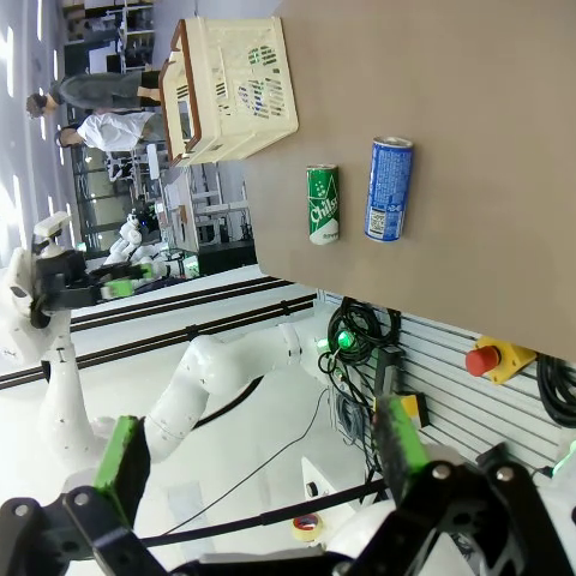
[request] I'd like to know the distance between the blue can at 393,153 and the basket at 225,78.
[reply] 39.9 cm.
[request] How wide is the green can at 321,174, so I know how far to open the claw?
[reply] 4.9 cm.
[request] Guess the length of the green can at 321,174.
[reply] 13.5 cm.
